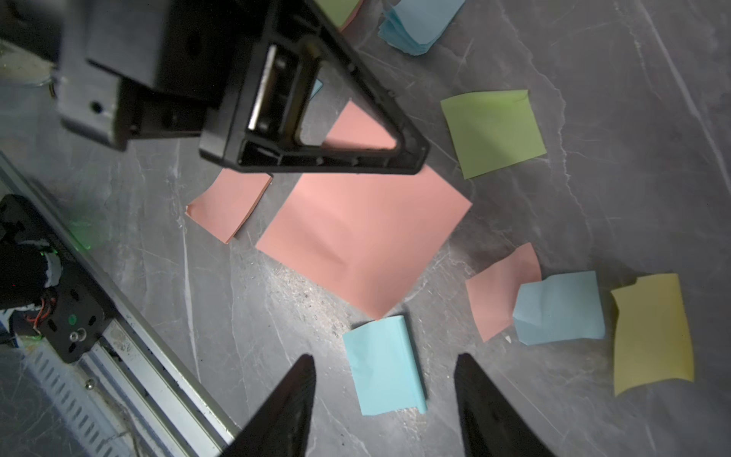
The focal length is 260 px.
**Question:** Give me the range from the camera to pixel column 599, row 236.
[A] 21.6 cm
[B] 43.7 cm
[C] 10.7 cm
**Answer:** A

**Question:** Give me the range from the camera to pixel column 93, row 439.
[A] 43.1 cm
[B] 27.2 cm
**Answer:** B

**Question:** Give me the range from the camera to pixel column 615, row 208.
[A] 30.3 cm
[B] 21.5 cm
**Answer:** B

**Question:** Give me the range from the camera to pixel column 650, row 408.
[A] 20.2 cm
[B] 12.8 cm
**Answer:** A

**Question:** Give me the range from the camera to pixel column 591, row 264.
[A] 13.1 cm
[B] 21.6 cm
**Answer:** B

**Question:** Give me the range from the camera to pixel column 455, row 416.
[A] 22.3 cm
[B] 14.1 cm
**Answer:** A

